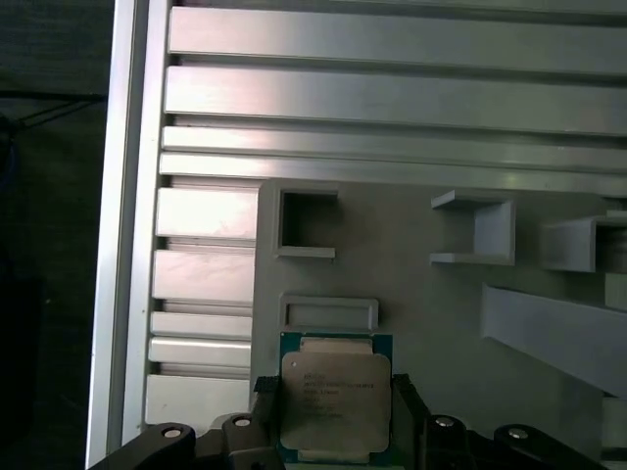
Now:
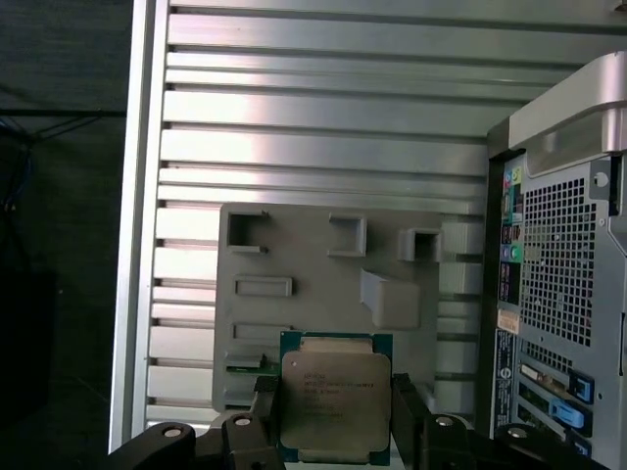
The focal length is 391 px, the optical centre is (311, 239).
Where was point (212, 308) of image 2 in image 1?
[246, 347]
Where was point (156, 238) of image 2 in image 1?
[156, 235]
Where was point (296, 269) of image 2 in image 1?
[381, 285]
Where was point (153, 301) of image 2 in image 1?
[152, 334]
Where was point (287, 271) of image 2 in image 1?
[367, 289]
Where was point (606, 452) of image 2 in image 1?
out of view
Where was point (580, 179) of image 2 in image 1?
out of view
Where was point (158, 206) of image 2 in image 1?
[159, 187]
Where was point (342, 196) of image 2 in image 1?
[449, 170]
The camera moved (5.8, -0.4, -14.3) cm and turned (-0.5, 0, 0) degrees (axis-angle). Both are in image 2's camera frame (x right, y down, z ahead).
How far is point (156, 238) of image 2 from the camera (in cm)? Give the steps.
Same point in image 1: (156, 235)
Lens distortion: small
With the camera's turn undone = (156, 235) rotated by (0.5, 0, 0) degrees = (156, 232)
Parallax in y = 232 - 238 = -6 px, too small to triangulate
Estimated depth: about 39.5 cm
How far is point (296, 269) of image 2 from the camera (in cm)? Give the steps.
Same point in image 1: (381, 285)
Lens distortion: small
With the camera's turn undone = (381, 285) rotated by (0.5, 0, 0) degrees = (381, 282)
Parallax in x = 381 - 296 = 85 px
Pixels from centre = 381 - 311 = 70 px
Depth = (focal length * move right - pixels from centre * move ahead) / parallax = (391 * 5.8 - 70 * (-14.3)) / 85 = (2267.8 - (-1001)) / 85 = 3268.8 / 85 = 38.5 cm
